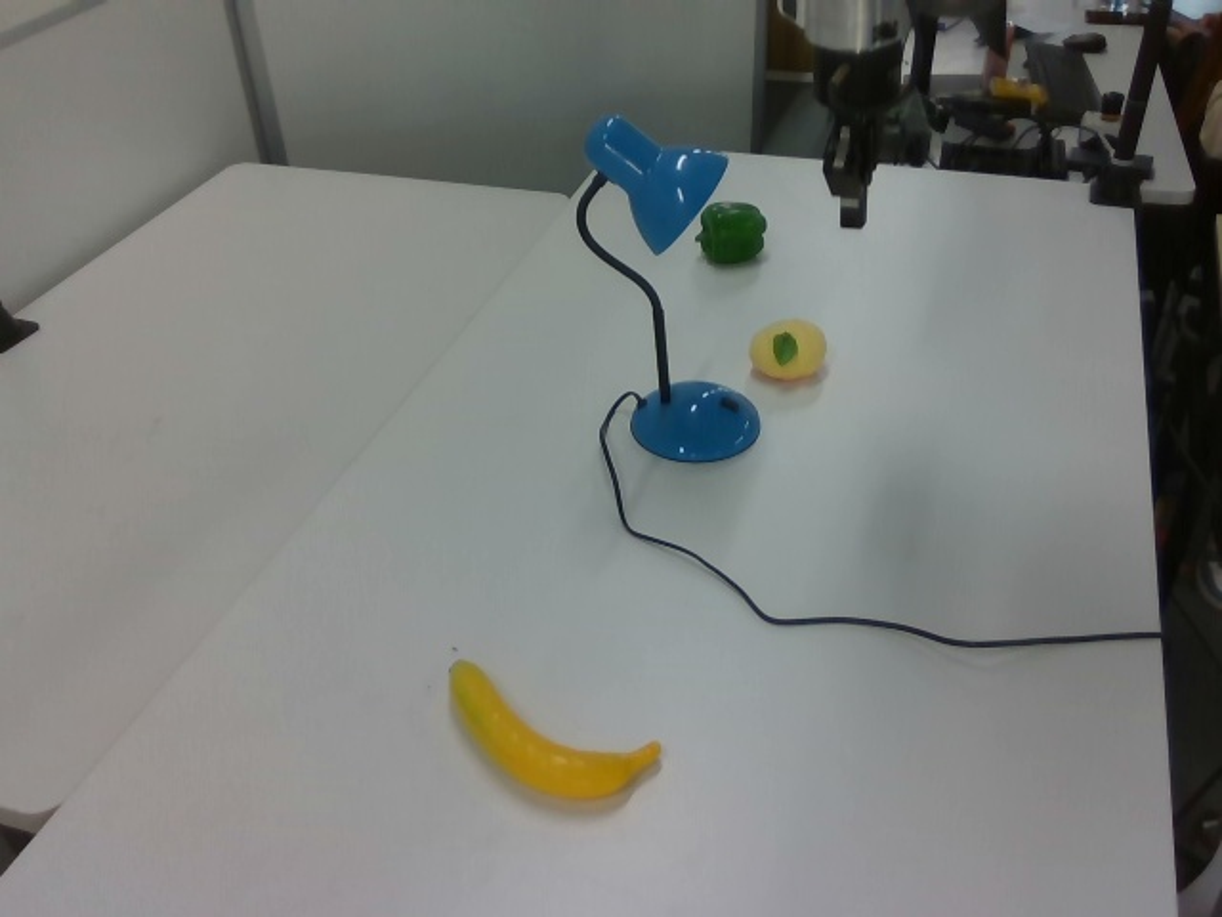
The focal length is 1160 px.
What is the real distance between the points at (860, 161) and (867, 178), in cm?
3.5
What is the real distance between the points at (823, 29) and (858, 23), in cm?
2.9
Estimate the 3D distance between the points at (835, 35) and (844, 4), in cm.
2.6
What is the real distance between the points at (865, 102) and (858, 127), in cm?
2.3
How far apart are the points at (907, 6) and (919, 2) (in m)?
0.108
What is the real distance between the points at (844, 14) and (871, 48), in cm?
4.4
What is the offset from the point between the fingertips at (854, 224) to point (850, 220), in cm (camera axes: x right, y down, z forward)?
-0.7, 0.0, -1.5
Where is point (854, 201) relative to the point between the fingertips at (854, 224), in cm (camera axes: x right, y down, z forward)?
-0.7, -1.5, -3.1
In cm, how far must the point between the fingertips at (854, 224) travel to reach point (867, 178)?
4.8
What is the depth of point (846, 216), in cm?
108.0
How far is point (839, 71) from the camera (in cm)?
97.3
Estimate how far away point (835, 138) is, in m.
1.006
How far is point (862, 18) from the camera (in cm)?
93.2
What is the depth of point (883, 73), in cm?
97.2
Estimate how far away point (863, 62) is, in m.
0.961
